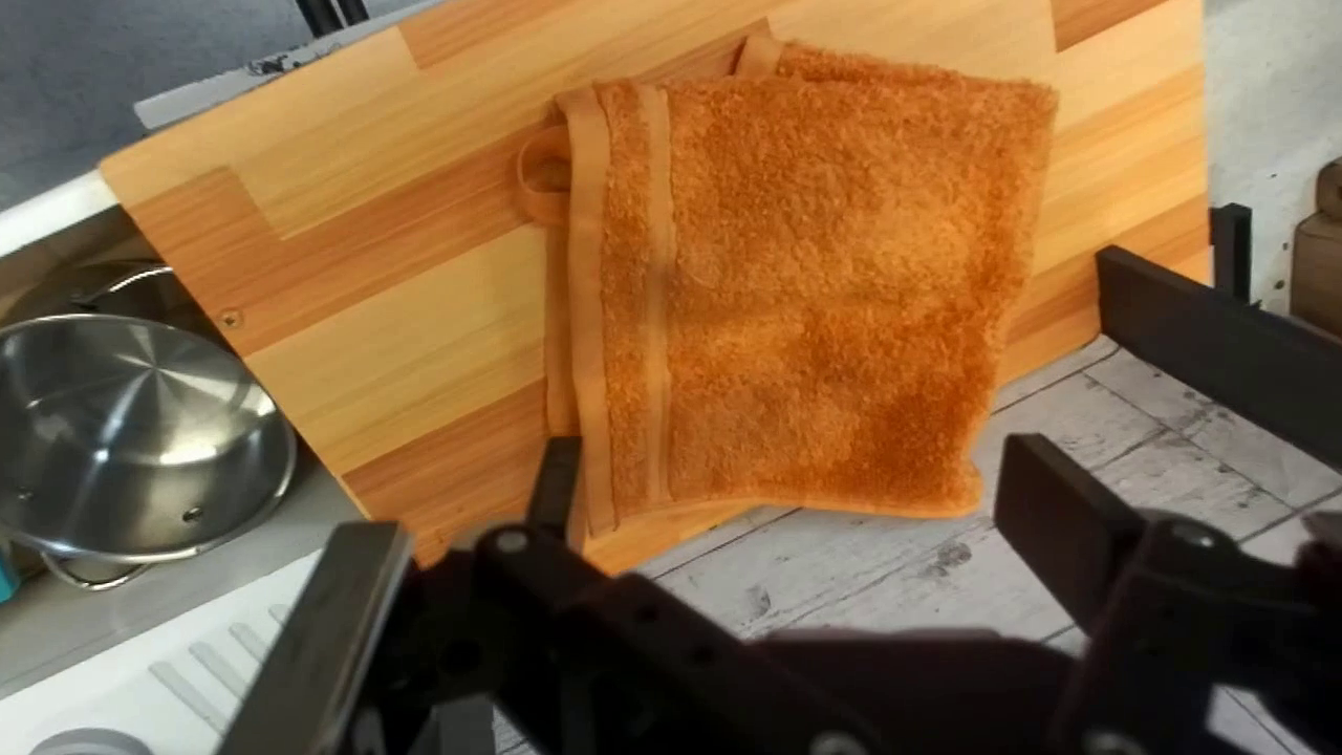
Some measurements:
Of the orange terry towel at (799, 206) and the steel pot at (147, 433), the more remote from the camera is the steel pot.
